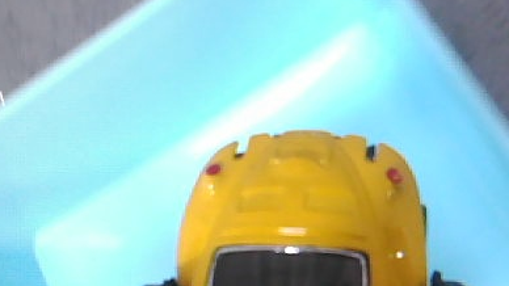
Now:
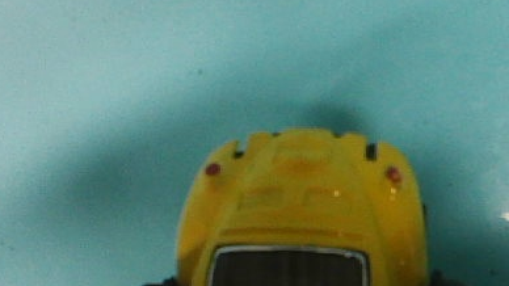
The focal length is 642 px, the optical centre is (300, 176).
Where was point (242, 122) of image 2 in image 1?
out of view
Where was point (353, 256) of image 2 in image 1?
moved
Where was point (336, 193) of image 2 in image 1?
moved
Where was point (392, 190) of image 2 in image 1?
moved
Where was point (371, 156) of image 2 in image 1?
on the gripper
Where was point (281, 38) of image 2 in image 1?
out of view
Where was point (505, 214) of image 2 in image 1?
out of view
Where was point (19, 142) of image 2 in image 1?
out of view
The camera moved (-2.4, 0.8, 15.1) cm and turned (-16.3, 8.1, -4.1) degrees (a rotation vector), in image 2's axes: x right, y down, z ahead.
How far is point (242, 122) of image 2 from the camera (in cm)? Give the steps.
In image 1: out of view, so can't triangulate
Depth by eye ≈ 15.7 cm
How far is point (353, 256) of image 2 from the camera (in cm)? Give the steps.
In image 1: it moved, so can't triangulate
Depth by eye ≈ 10.5 cm
